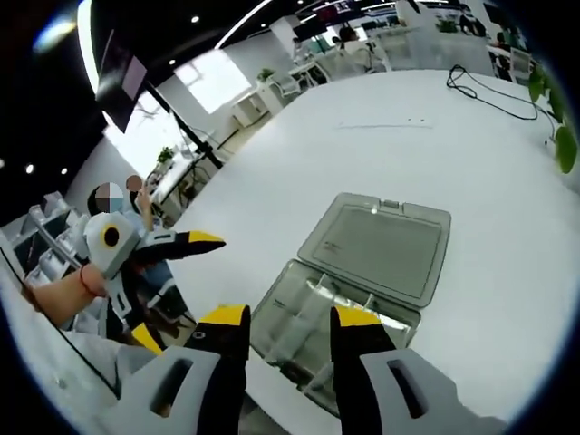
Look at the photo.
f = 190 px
Question: Give me the depth of point column 430, row 137. (Unit: m) Round it.
Answer: 0.28

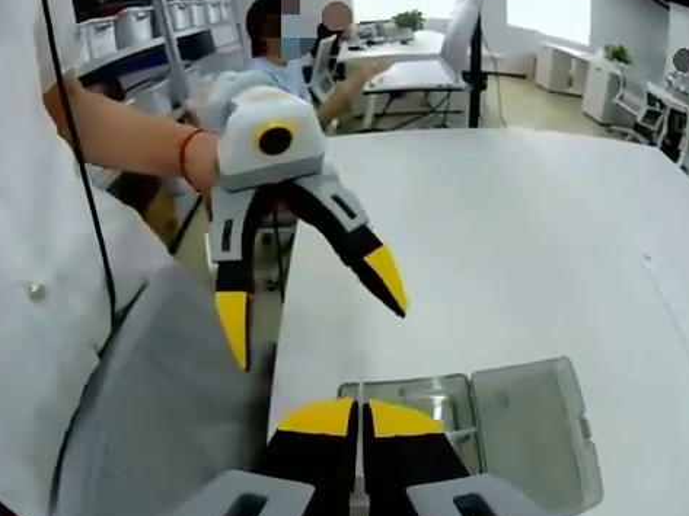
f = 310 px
Question: Give me the depth of point column 332, row 73. (Unit: m) Round it.
Answer: 2.59

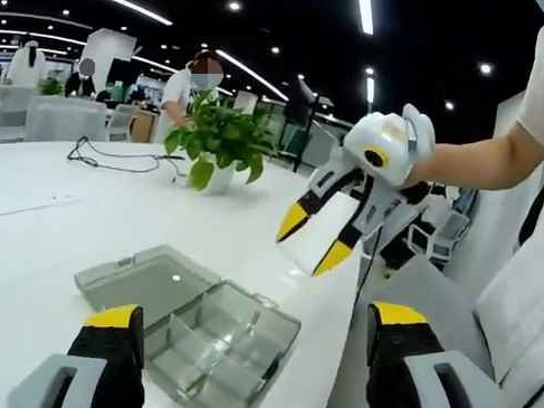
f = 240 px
Question: Give me the depth of point column 427, row 149. (Unit: m) Round it.
Answer: 0.18

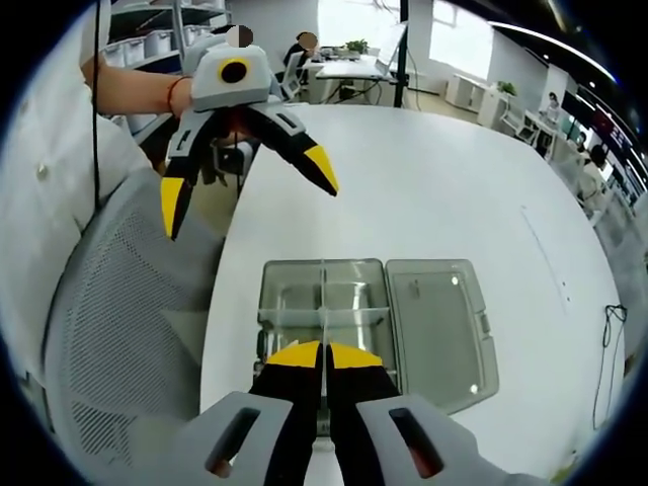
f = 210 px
Question: Give me the depth of point column 332, row 363. (Unit: m) Round it.
Answer: 0.09

